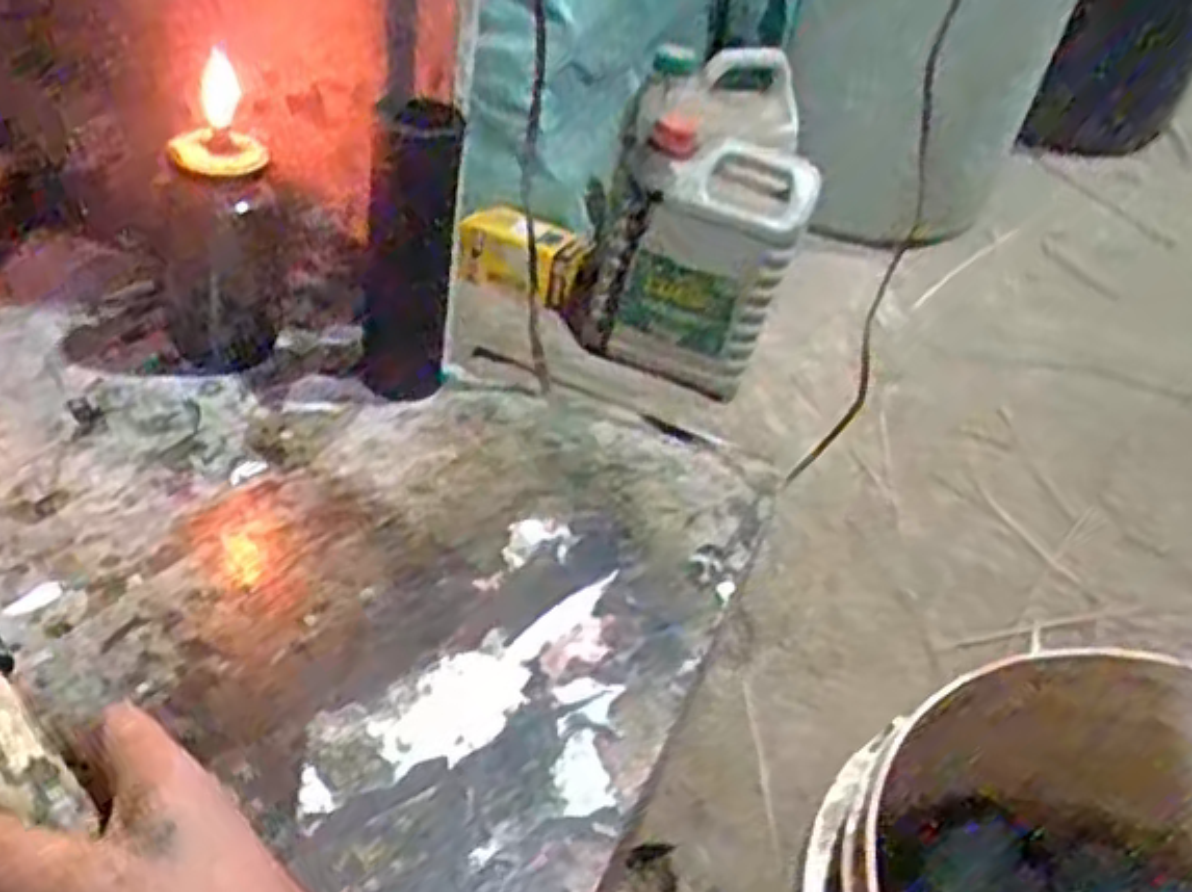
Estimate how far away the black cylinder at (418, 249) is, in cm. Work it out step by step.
Endpoints: (425, 97), (395, 401)
True size: about 19.2 cm
Size in pixels = sqrt((425 - 395)^2 + (401 - 97)^2) = 305 px
Focal length: about 1210 px
Depth = focal length * true size / size in pixels = 1210 * 19.2 / 305 = 76.2 cm
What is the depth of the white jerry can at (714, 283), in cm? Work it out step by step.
Endpoints: (736, 138), (649, 373)
True size: about 24.3 cm
Size in pixels = sqrt((736 - 649)^2 + (373 - 138)^2) = 251 px
Depth = focal length * true size / size in pixels = 1210 * 24.3 / 251 = 117.1 cm
